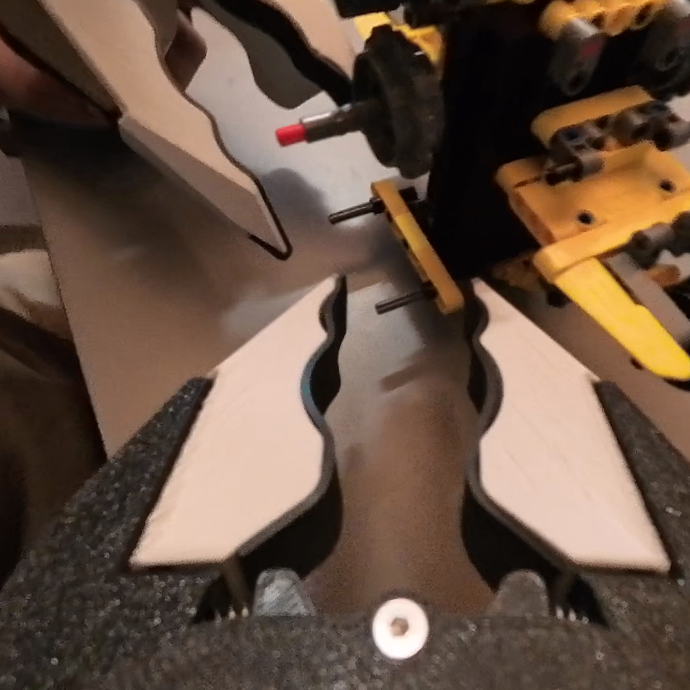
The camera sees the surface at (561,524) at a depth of 2.5 inches.
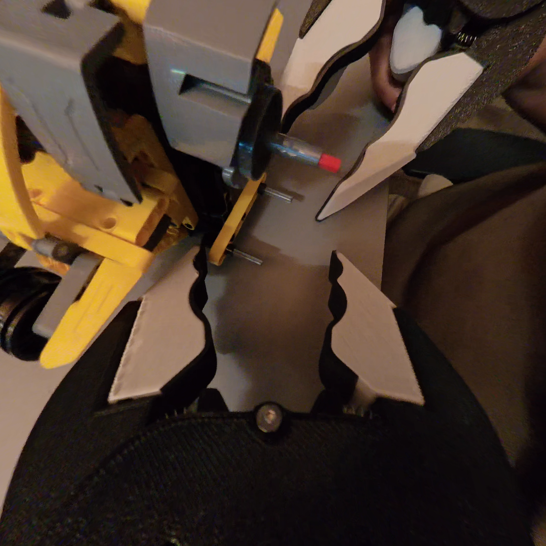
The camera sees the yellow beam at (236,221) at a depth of 5.6 inches.
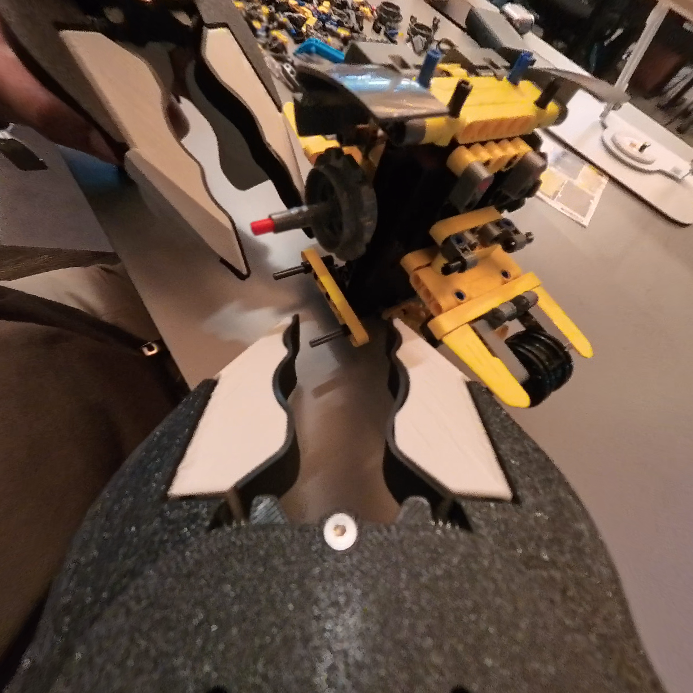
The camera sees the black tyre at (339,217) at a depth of 4.3 inches.
